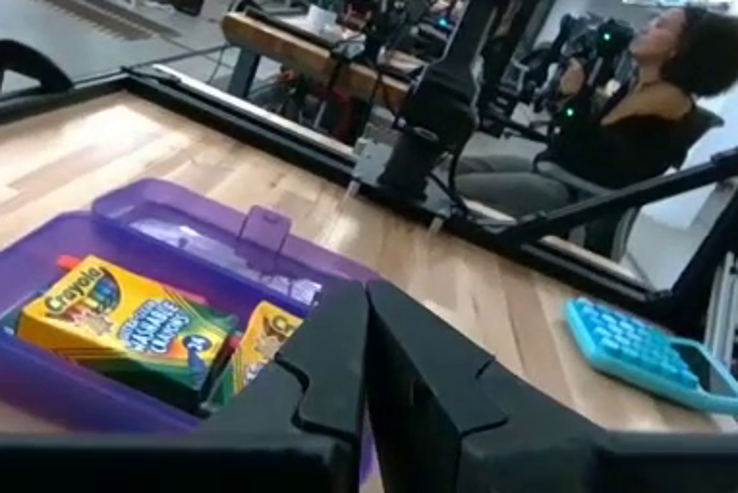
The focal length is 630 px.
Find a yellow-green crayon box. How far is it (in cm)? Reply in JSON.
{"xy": [109, 319], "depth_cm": 33.2}
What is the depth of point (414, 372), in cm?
7.4
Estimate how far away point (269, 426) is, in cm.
6.0
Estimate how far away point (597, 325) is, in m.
0.602
